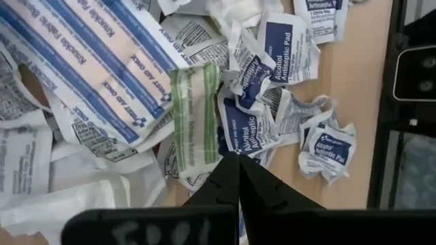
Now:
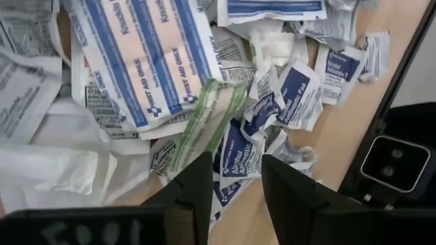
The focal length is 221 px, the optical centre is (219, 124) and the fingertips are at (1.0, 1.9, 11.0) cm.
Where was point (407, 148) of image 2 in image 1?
out of view
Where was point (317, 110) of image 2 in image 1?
[314, 54]
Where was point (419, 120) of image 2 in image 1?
out of view
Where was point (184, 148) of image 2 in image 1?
[183, 145]
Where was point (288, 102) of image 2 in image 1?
[278, 59]
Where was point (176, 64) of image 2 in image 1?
[141, 70]
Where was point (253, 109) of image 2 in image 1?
[240, 82]
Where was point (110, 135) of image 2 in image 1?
[111, 160]
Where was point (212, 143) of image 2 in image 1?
[208, 131]
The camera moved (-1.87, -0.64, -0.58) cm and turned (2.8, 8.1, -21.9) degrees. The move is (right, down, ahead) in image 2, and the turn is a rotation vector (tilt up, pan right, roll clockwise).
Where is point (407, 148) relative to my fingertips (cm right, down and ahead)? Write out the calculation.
In image 1: out of view, so can't triangulate
Depth: about 19.5 cm
Right of the camera = (x - centre x) * depth / focal length = (407 - 219) * 19.5 / 221 = 16.6 cm
Down from the camera = (y - centre y) * depth / focal length = (148 - 124) * 19.5 / 221 = 2.1 cm
Offset = (right, down, depth) - fingertips = (16.6, 2.1, 19.5) - (1.0, 1.9, 11.0) = (15.6, 0.2, 8.5) cm
Is that point where the fingertips would close? no
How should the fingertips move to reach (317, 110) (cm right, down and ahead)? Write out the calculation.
In image 1: (314, 54)
Lens distortion: small
Corrected for the turn = (314, 54) rotated by (-2.8, -8.1, 21.9) degrees = (294, 101)
Disparity in x = 294 - 317 = -23 px
Pixels from centre = 294 - 219 = 75 px
Depth = (focal length * move right - pixels from centre * move ahead) / disparity = (221 * (-1.87) - 75 * (-0.58)) / (-23) = (-413.27 - (-43.5)) / (-23) = -369.77 / (-23) = 16.1 cm
Right of the camera = (x - centre x) * depth / focal length = (317 - 219) * 16.1 / 221 = 7.1 cm
Down from the camera = (y - centre y) * depth / focal length = (110 - 124) * 16.1 / 221 = -1.0 cm
Offset = (right, down, depth) - fingertips = (7.1, -1.0, 16.1) - (1.0, 1.9, 11.0) = (6.1, -2.9, 5.1) cm
Is that point where the fingertips would close? no
